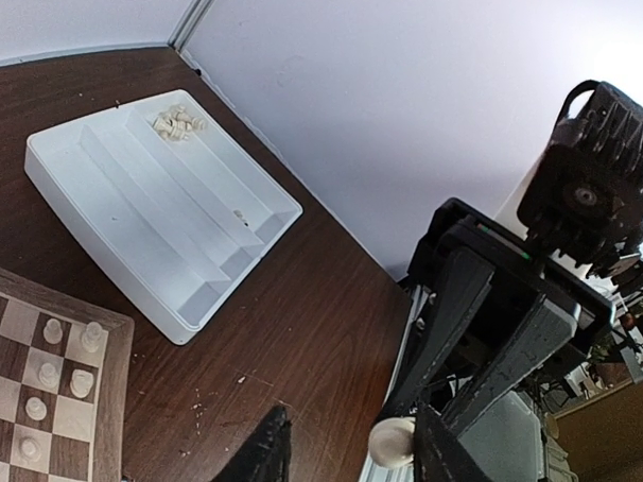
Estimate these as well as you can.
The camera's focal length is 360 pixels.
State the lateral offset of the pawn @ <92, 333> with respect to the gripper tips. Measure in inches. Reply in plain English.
The lateral offset of the pawn @ <92, 333> from the gripper fingertips is 8.3 inches to the left.
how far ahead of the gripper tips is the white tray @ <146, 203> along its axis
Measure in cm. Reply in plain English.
Measured along the approach axis, the fingertips are short of the white tray @ <146, 203> by 28.7 centimeters.
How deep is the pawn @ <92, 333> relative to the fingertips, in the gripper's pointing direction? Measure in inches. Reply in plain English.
Looking down the gripper's axis, the fingertips are behind the pawn @ <92, 333> by 4.5 inches.
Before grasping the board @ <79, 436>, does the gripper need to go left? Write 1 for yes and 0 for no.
1
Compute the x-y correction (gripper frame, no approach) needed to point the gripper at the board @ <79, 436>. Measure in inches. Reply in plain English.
To line the gripper up with the board @ <79, 436> in its own frame, it should move 7.8 inches to the left and 4.7 inches down.
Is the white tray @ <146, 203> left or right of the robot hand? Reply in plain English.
Aligning the TCP with the white tray @ <146, 203> requires a shift to the left.
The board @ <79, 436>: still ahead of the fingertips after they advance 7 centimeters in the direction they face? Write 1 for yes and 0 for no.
0
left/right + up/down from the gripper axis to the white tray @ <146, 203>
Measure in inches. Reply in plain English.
To center the white tray @ <146, 203> on the tool axis, the gripper moves 9.5 inches to the left and 1.2 inches down.
